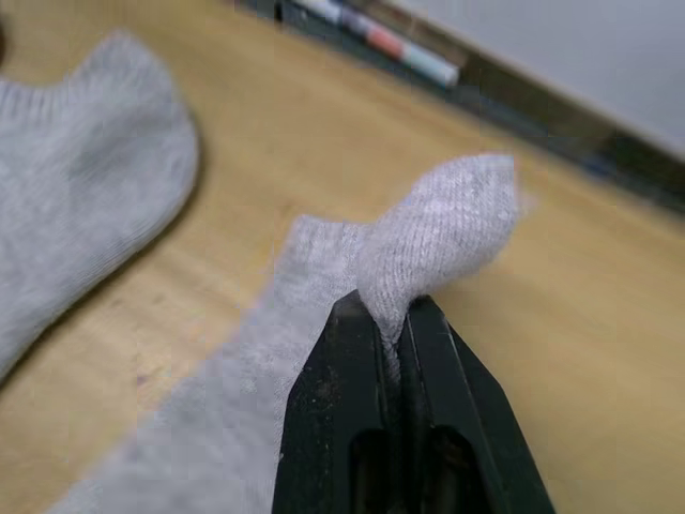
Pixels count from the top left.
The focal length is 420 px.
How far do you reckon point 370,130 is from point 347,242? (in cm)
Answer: Somewhere around 4.7 centimetres.
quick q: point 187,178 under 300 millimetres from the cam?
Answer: Yes
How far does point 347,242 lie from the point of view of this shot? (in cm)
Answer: Point 347,242 sits about 11.6 centimetres away.
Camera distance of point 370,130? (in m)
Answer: That's 0.142 metres.
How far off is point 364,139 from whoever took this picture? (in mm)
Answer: Roughly 140 millimetres from the viewpoint.
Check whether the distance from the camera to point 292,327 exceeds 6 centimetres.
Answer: Yes
